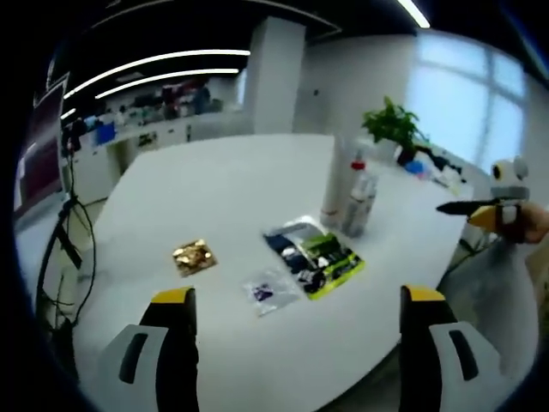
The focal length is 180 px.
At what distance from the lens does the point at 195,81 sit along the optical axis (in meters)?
3.579

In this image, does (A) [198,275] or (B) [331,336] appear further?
(A) [198,275]

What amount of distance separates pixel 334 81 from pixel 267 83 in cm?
118.1

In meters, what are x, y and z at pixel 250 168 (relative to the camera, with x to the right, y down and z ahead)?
(-0.141, -0.144, 0.592)

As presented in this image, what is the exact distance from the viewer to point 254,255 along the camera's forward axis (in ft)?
0.930

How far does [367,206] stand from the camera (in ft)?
1.057

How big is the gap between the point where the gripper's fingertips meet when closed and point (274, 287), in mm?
127

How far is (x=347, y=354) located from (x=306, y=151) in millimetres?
834

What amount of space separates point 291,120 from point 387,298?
308.3cm

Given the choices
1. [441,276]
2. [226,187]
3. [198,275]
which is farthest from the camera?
[226,187]

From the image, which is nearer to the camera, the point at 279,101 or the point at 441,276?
the point at 441,276

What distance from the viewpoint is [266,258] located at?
28.1 cm

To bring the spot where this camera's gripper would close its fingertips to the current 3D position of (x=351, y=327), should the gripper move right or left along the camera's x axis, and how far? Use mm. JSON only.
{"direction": "right", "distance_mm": 79}

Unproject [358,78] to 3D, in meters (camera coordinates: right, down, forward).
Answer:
(1.032, -2.044, 2.118)

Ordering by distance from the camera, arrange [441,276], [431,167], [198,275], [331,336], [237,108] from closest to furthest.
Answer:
1. [331,336]
2. [198,275]
3. [441,276]
4. [431,167]
5. [237,108]

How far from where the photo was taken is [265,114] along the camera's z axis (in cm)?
250.6

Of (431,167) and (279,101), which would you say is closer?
(431,167)

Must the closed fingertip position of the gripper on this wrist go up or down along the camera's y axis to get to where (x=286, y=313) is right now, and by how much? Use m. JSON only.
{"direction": "down", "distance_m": 0.079}

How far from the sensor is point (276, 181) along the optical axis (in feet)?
1.707

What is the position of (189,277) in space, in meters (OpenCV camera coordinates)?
(-0.152, 0.098, 0.226)

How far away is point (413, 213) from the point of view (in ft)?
1.506

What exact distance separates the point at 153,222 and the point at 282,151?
637 mm

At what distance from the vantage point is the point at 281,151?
0.809 m

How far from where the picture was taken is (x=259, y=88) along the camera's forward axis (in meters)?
2.209

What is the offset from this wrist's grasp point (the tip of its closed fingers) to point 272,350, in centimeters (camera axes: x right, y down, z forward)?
(-2.0, 10.7, 3.7)

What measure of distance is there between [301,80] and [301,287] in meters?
3.967

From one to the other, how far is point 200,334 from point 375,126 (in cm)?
112.4
